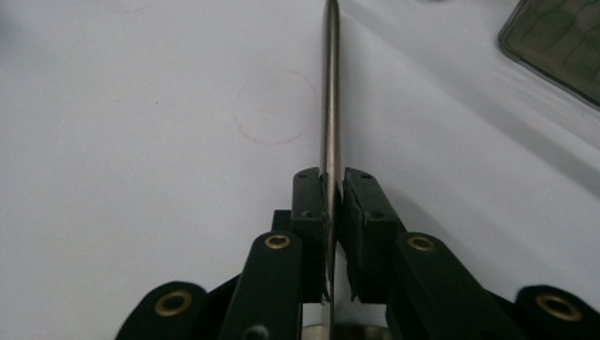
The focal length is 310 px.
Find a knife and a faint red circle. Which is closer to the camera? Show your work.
Knife: pixel (330, 106), depth ≈ 9.9 cm
Faint red circle: pixel (275, 106), depth ≈ 14.1 cm
Compare the depths: 9.9 < 14.1
Answer: knife
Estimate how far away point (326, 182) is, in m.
0.091
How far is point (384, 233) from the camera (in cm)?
6.8
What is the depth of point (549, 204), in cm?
11.4
